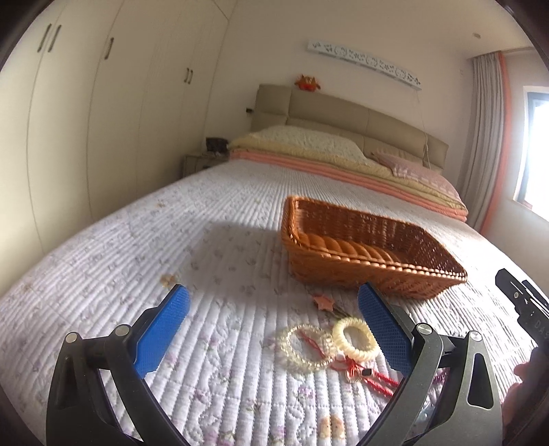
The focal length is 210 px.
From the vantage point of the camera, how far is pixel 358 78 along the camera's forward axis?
4.845ft

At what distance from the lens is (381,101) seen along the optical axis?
1528 millimetres

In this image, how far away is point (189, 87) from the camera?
52.20 inches

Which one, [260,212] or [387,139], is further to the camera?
[387,139]

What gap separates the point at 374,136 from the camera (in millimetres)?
1539

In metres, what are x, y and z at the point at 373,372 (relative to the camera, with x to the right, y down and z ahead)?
(0.090, 0.132, 0.144)

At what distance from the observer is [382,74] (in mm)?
1413

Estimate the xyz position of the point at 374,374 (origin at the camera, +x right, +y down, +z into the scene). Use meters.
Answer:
(0.090, 0.133, 0.141)

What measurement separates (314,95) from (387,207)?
1253 mm

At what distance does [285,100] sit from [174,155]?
1008 mm

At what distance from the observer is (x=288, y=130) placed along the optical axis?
1246mm

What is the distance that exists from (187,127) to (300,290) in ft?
5.75

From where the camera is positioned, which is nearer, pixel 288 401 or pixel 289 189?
pixel 288 401

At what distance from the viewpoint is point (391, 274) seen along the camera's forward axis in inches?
7.95

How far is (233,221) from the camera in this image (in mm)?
374

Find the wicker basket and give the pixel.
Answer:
[363, 254]

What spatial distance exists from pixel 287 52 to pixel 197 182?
5.794ft

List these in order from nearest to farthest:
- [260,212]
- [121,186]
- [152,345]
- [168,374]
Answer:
[152,345] → [168,374] → [260,212] → [121,186]
